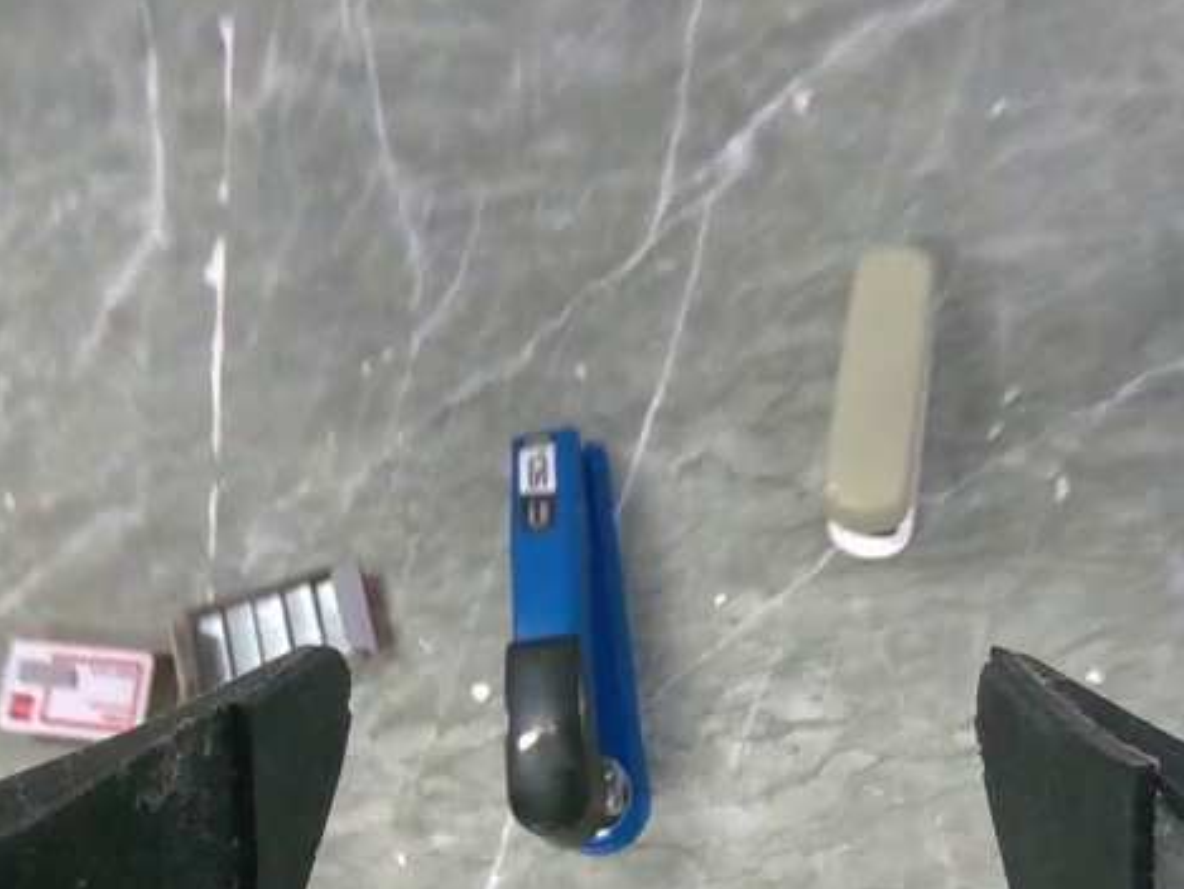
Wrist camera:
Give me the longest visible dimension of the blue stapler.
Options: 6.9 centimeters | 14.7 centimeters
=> 14.7 centimeters
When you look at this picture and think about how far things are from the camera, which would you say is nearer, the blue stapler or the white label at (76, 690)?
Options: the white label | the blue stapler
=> the blue stapler
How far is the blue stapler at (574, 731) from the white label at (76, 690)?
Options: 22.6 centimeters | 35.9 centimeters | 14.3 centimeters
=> 22.6 centimeters
